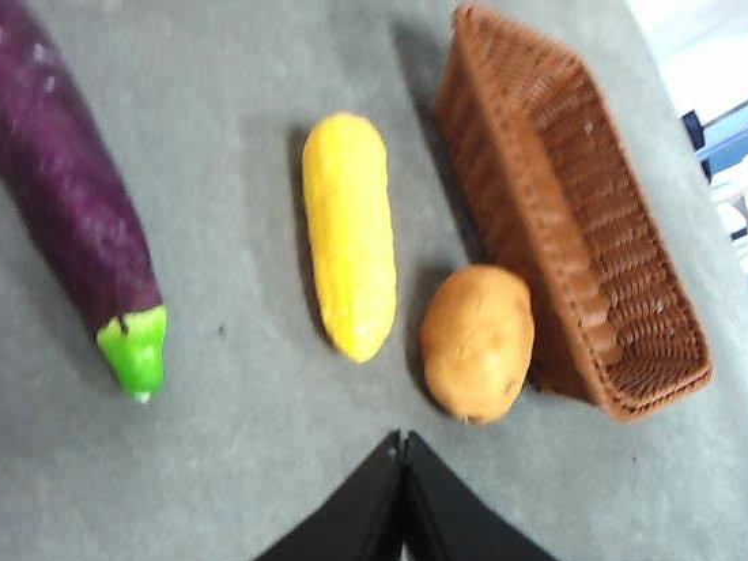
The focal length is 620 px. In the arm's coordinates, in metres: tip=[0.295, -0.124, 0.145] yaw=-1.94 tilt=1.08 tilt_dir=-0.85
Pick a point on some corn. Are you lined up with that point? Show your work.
Corn: at (344, 150)
Where the gripper would land if it went straight down: (157, 551)
Gap right in the image: about 0.040 m
Gap up in the image: about 0.192 m
Image right, in the arm's axes = (cos(yaw), sin(yaw)) = (cos(-1.94), sin(-1.94)) = (-0.361, -0.933)
Image up, in the arm's axes = (-sin(yaw), cos(yaw)) = (0.933, -0.361)
Move = gap right * image right + gap up * image up = 0.040 * (-0.361, -0.933) + 0.192 * (0.933, -0.361) = (0.165, -0.107) m
Goal = tip + move = (0.295, -0.124) + (0.165, -0.107) = (0.460, -0.231) m
Distance to move = sqrt(0.165^2 + (-0.107)^2) = 0.197 m
Lined up (within 0.02 m)? 0.197 >= 0.02, so no
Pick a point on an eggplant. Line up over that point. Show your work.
Eggplant: at (25, 112)
Where the gripper would land if it went straight down: (157, 551)
Gap right in the image: about -0.087 m
Gap up in the image: about 0.126 m
Image right, in the arm's axes = (cos(yaw), sin(yaw)) = (cos(-1.94), sin(-1.94)) = (-0.361, -0.933)
Image up, in the arm's axes = (-sin(yaw), cos(yaw)) = (0.933, -0.361)
Move = gap right * image right + gap up * image up = -0.087 * (-0.361, -0.933) + 0.126 * (0.933, -0.361) = (0.149, 0.036) m
Goal = tip + move = (0.295, -0.124) + (0.149, 0.036) = (0.444, -0.088) m
Distance to move = sqrt(0.149^2 + 0.036^2) = 0.153 m
Lined up already (within 0.02 m)? 0.153 >= 0.02, so no
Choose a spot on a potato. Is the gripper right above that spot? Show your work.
Potato: at (478, 326)
Where the gripper would land if it went straight down: (157, 551)
Gap right in the image: about 0.128 m
Gap up in the image: about 0.121 m
Image right, in the arm's axes = (cos(yaw), sin(yaw)) = (cos(-1.94), sin(-1.94)) = (-0.361, -0.933)
Image up, in the arm's axes = (-sin(yaw), cos(yaw)) = (0.933, -0.361)
Move = gap right * image right + gap up * image up = 0.128 * (-0.361, -0.933) + 0.121 * (0.933, -0.361) = (0.067, -0.163) m
Goal = tip + move = (0.295, -0.124) + (0.067, -0.163) = (0.362, -0.287) m
Distance to move = sqrt(0.067^2 + (-0.163)^2) = 0.176 m
Lined up (within 0.02 m)? 0.176 >= 0.02, so no
